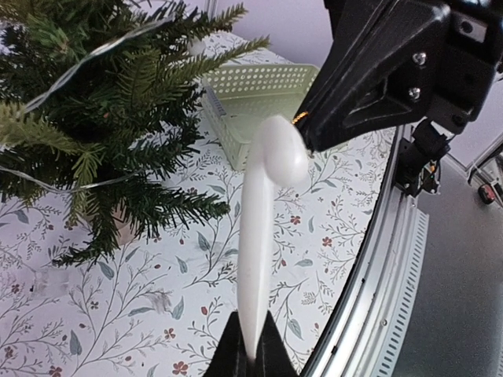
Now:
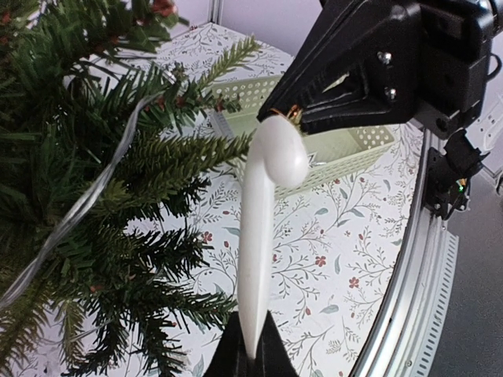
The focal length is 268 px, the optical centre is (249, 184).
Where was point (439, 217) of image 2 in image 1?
[409, 195]
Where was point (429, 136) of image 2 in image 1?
[401, 129]
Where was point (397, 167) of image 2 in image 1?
[369, 151]
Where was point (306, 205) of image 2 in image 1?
hidden
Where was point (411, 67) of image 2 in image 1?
moved
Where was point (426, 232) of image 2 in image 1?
[396, 209]
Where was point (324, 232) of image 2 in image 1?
[299, 196]
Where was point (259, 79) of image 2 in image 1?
[245, 66]
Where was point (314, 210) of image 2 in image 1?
hidden
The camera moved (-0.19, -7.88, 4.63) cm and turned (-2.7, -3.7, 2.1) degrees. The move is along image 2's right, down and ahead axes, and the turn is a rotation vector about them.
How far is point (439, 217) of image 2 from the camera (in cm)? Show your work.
Match in image 1: (409, 195)
Lens distortion: too large to triangulate
Estimated depth ≈ 45.4 cm
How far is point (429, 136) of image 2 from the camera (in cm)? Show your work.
Match in image 1: (401, 129)
Lens distortion: too large to triangulate
Estimated depth ≈ 59.4 cm
